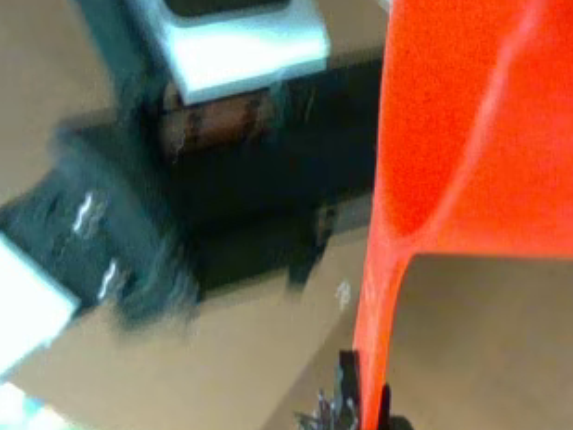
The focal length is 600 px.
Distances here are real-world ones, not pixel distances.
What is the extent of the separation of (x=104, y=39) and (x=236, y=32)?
92 millimetres

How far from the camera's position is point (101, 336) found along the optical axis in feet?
3.03

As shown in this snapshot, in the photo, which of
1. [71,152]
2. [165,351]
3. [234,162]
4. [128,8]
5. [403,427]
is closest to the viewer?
[403,427]

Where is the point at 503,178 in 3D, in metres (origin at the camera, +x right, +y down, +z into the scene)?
(0.024, -0.004, 0.065)

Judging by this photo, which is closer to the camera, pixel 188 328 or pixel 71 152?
pixel 71 152

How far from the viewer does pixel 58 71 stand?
2.846 ft

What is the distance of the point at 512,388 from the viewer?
0.56m

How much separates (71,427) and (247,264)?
32.73 inches

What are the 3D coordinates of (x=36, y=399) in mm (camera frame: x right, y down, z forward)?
(-352, 264, 911)

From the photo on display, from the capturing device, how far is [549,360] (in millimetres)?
543

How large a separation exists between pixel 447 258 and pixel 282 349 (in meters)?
0.32

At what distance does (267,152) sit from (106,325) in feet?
2.56

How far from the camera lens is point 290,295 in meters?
0.98

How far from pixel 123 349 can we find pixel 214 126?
2.600ft

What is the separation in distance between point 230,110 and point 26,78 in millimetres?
749

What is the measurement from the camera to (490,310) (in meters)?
0.67

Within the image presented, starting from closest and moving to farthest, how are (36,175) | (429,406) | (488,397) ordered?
(488,397)
(429,406)
(36,175)

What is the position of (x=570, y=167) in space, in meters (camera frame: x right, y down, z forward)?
(0.031, -0.005, 0.063)

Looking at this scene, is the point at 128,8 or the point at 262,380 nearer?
the point at 128,8

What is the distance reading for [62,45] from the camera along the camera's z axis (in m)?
0.86

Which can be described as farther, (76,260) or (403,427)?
(76,260)

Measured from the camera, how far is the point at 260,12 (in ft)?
0.64

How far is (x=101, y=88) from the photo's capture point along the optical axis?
2.897 ft
